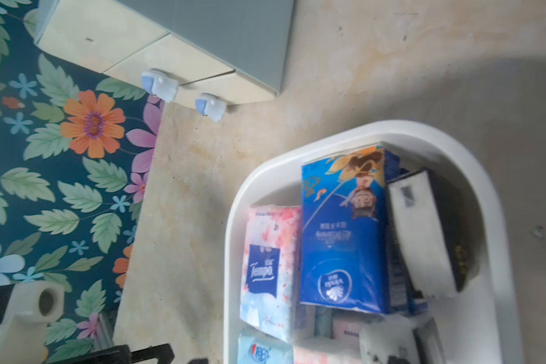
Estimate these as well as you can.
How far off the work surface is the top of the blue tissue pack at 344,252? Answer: 7 centimeters
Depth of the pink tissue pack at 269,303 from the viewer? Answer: 17 centimeters
